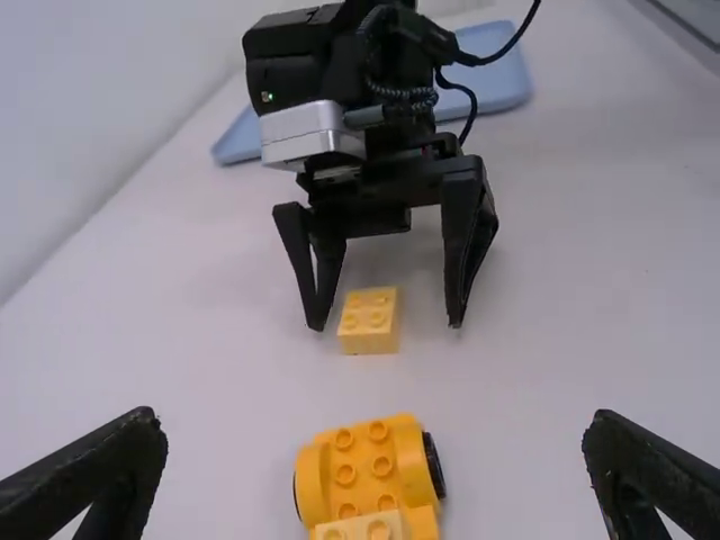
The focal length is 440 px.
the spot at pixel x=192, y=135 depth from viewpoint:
66.1 cm.
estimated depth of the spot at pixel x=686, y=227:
26.6 cm.
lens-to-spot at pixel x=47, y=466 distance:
6.6 cm.
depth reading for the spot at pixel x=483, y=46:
58.2 cm.
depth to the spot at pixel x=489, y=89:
46.9 cm.
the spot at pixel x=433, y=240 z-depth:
32.3 cm.
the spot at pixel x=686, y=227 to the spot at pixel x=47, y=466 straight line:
32.0 cm.
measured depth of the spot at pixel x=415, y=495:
16.9 cm.
